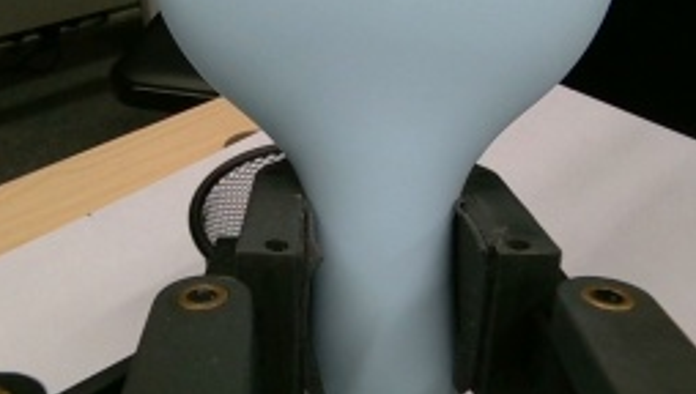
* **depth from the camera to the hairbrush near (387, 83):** 8.6 cm
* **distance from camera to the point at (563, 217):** 40.2 cm
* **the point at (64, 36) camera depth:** 205.7 cm
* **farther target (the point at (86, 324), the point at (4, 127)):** the point at (4, 127)
